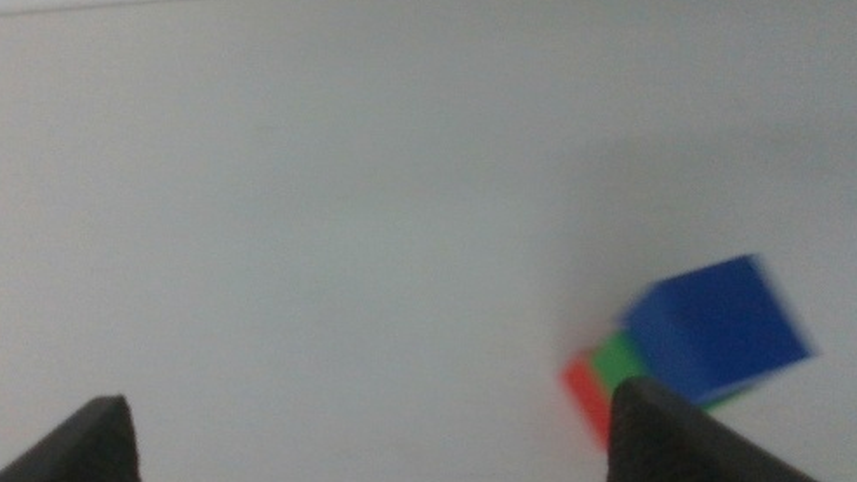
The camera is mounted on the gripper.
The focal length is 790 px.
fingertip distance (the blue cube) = 10 in
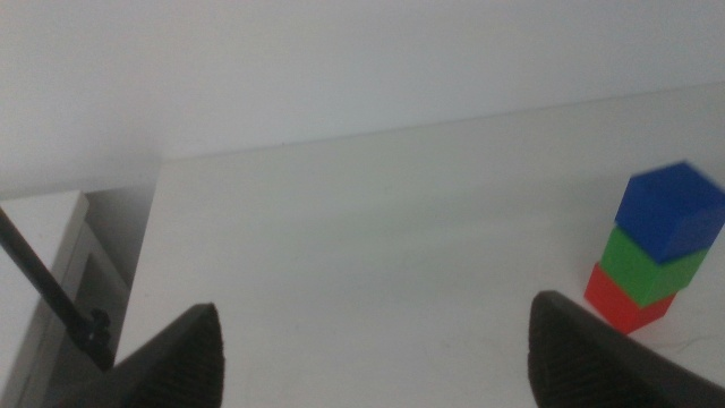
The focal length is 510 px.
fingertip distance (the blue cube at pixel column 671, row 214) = 13 in
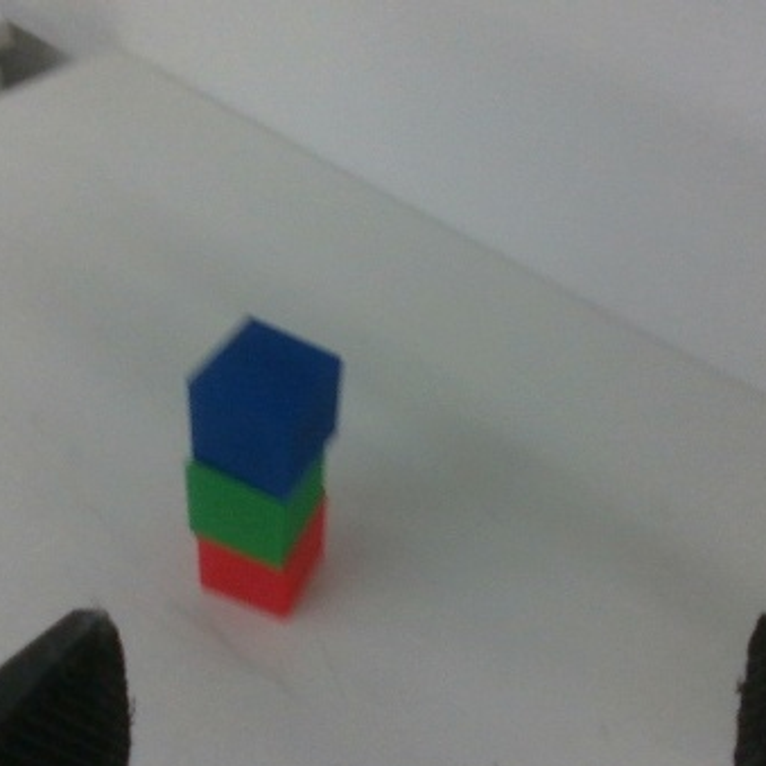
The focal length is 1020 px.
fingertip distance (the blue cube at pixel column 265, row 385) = 13 in
